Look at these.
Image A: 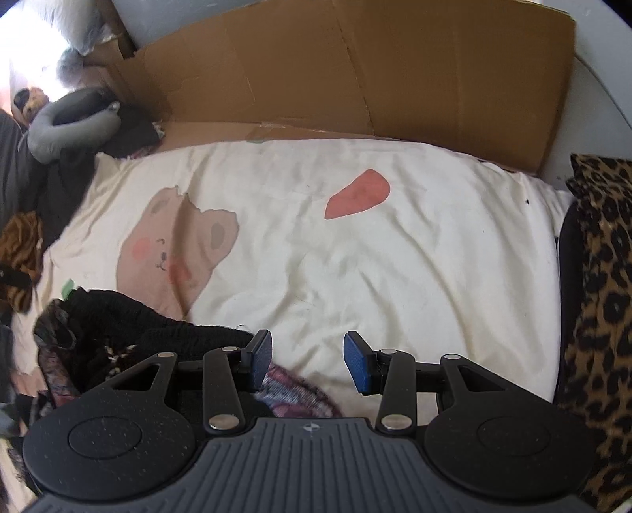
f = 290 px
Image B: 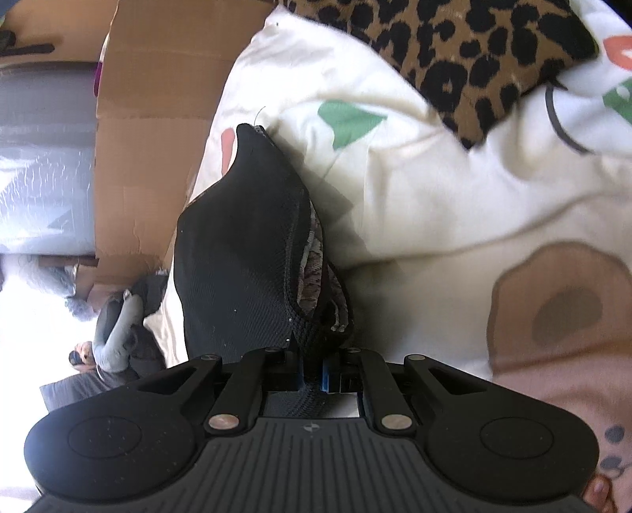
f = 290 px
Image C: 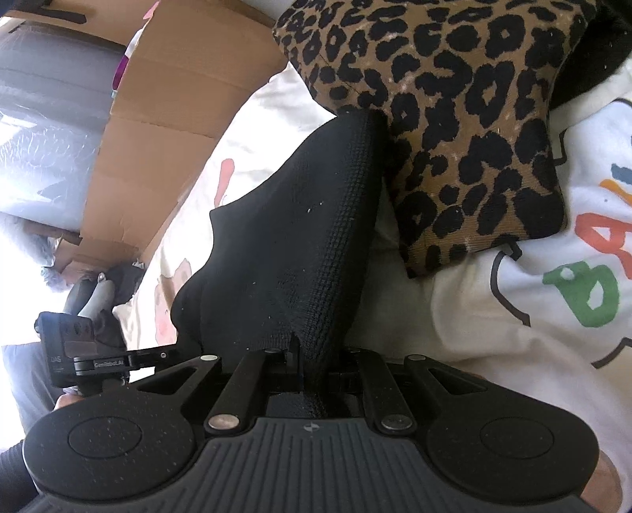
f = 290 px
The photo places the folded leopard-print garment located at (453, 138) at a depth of 6 inches.
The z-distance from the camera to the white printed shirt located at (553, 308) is 4 inches.
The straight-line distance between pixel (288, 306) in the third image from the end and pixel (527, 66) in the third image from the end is 13 inches.
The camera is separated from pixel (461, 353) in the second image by 5 inches.
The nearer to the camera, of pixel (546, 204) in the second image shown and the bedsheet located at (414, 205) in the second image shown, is pixel (546, 204) in the second image shown.
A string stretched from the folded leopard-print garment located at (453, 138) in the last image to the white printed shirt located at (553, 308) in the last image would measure 4 inches.
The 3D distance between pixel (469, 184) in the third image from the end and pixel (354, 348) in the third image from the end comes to 10 inches.
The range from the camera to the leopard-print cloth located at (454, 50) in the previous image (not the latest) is 4 inches.
